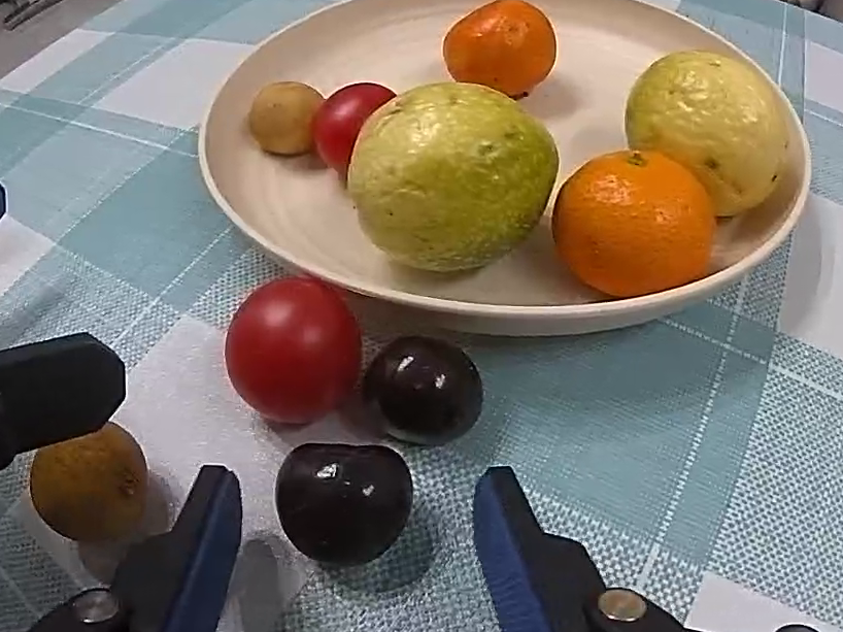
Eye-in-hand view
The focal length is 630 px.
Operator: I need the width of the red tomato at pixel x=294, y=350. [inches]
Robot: Around 1.2 in across.
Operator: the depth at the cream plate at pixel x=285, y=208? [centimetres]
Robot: 19.3 cm from the camera.
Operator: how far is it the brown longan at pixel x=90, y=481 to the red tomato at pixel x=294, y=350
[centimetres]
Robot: That's roughly 5.1 cm.
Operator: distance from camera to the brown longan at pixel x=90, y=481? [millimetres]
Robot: The camera is 121 mm from the brown longan at pixel x=90, y=481.
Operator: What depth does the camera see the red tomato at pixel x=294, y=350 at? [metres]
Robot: It's roughly 0.130 m from the lens.
